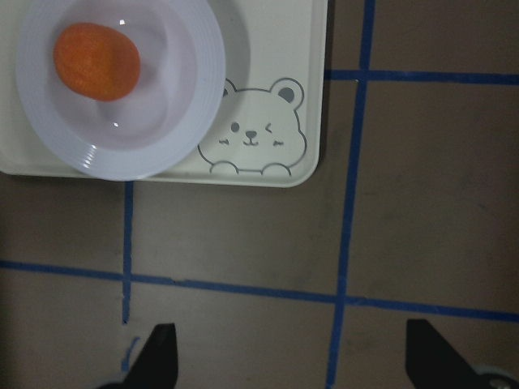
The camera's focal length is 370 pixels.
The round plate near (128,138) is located 32.7 centimeters from the end effector's fingertips.
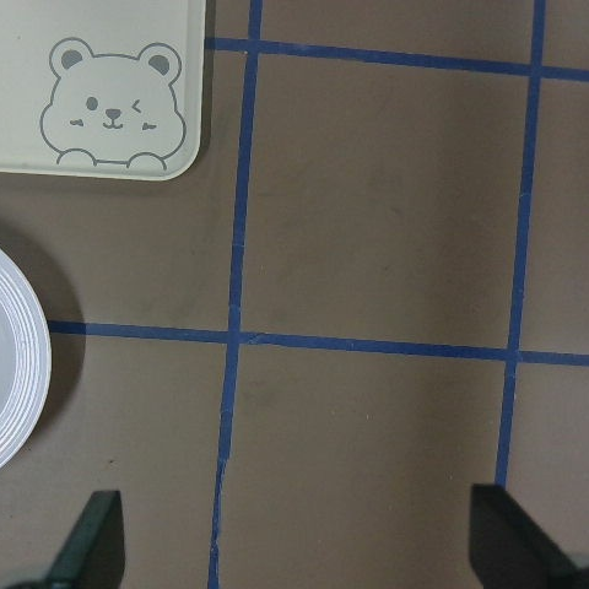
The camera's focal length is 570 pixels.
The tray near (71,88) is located 40.7 centimeters from the end effector's fingertips.
